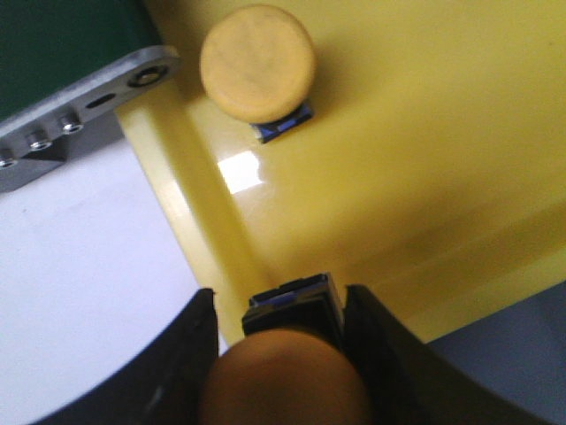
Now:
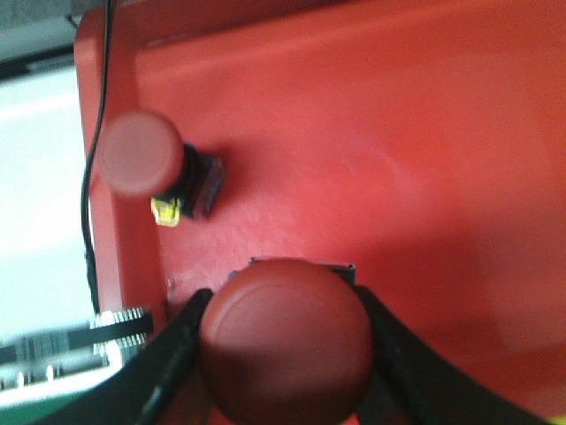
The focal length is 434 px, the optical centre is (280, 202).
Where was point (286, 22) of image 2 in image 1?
out of view
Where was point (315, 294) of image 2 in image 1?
moved
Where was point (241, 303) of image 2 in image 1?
moved
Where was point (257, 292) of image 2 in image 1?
moved
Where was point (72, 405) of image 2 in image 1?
on the gripper
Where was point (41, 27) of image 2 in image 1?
out of view
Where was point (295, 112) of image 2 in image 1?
out of view
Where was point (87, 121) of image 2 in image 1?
out of view
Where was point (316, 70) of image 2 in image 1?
out of view
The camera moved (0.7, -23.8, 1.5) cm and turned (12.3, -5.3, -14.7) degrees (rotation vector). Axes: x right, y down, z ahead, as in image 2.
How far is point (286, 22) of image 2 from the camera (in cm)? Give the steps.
In image 1: out of view, so can't triangulate
Estimated depth ~ 27.6 cm
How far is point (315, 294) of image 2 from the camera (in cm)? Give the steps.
In image 1: it moved, so can't triangulate
Estimated depth ~ 8.7 cm
